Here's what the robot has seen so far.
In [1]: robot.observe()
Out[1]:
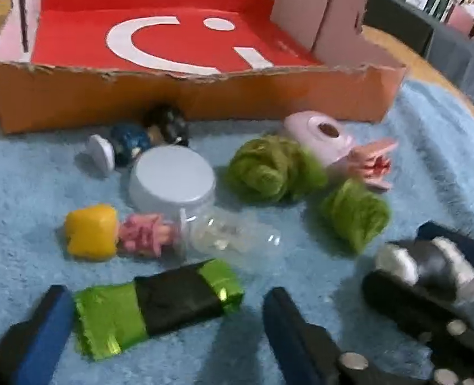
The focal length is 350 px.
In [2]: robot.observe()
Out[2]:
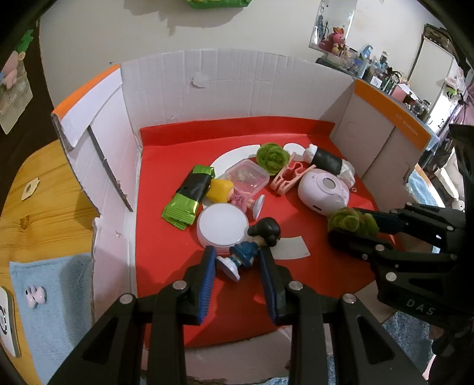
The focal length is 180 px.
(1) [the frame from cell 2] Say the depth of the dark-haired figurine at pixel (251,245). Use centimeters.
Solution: 11.6cm
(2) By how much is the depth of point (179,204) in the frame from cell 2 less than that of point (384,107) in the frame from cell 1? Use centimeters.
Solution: 11.8cm
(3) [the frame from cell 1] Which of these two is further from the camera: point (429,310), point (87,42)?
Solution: Point (87,42)
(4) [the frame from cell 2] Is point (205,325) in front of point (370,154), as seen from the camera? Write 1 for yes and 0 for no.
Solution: 1
